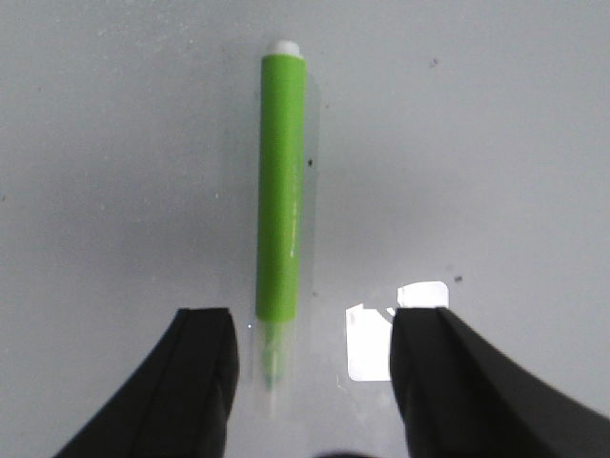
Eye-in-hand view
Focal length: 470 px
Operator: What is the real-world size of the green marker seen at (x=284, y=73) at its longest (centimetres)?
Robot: 13.4 cm.
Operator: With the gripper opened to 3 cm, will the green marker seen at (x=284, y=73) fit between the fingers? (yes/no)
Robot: Yes.
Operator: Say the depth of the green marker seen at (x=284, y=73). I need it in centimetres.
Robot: 17.3 cm.
